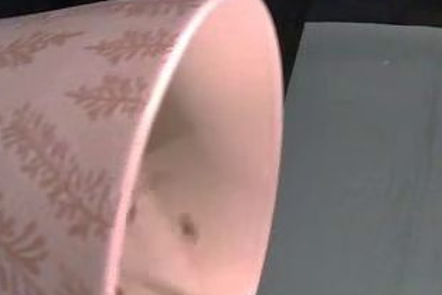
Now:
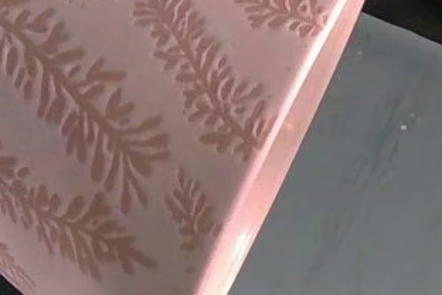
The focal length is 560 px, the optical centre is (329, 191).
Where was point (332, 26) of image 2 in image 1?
[161, 96]
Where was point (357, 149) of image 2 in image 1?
[408, 154]
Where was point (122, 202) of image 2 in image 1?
out of view
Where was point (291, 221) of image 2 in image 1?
[361, 242]
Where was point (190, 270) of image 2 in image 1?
out of view
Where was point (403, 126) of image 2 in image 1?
out of view
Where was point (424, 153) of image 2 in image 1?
out of view
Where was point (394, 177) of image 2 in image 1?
out of view
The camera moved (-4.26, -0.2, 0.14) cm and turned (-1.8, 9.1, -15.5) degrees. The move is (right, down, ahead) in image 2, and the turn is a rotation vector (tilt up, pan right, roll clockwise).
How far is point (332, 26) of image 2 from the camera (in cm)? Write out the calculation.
Match in image 1: (161, 96)
Lens distortion: small
Corrected for the turn = (161, 96) rotated by (1.8, -9.1, 15.5) degrees = (95, 15)
Disparity in x = 95 - 332 = -237 px
Pixels from centre = 95 - 329 = -234 px
Depth = (focal length * move right - pixels from centre * move ahead) / disparity = (560 * (-4.26) - (-234) * 0.14) / (-237) = (-2385.6 - (-32.76)) / (-237) = -2352.84 / (-237) = 9.9 cm
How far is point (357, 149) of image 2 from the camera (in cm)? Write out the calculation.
Match in image 1: (408, 154)
Lens distortion: small
Corrected for the turn = (408, 154) rotated by (1.8, -9.1, 15.5) degrees = (329, 147)
Disparity in x = 329 - 357 = -28 px
Pixels from centre = 329 - 329 = 0 px
Depth = (focal length * move right - pixels from centre * move ahead) / disparity = (560 * (-4.26) - 0 * 0.14) / (-28) = (-2385.6 - 0) / (-28) = -2385.6 / (-28) = 85.2 cm
